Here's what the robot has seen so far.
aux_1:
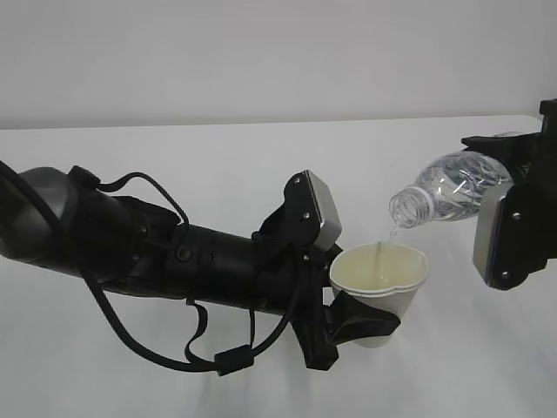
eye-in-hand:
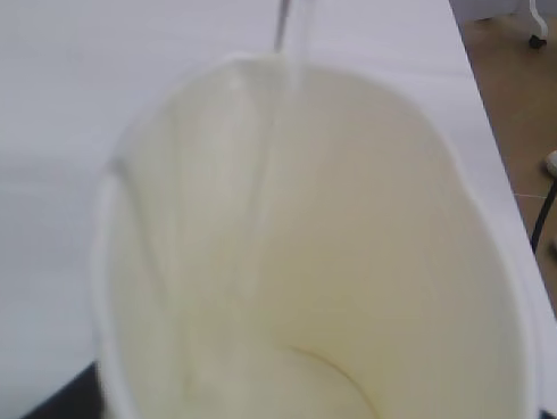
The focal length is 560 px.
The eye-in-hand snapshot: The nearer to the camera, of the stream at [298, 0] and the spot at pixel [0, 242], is the spot at pixel [0, 242].
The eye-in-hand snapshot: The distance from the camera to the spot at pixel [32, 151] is 11.3 inches.
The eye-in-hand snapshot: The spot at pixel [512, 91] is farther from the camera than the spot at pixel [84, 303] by 54.5 inches.
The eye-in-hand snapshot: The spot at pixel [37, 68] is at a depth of 13.3 inches.
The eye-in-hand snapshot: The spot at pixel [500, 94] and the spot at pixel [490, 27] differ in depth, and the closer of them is the spot at pixel [500, 94].
